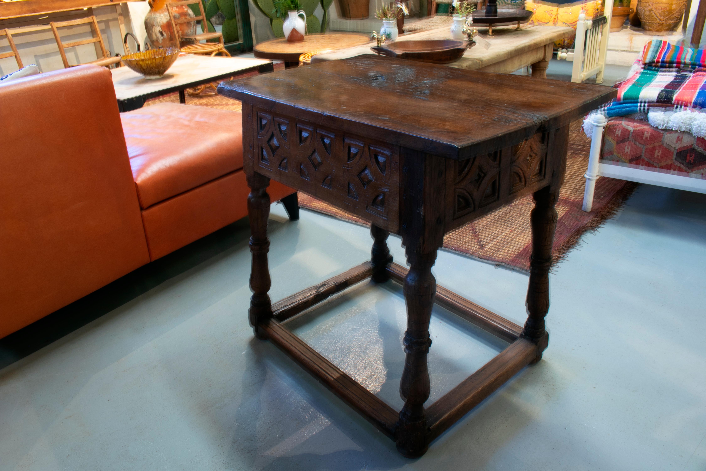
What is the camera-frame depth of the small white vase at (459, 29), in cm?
266.8
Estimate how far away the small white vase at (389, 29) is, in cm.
271.3
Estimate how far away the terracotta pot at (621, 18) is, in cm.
507.8
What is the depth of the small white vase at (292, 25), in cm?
410.5
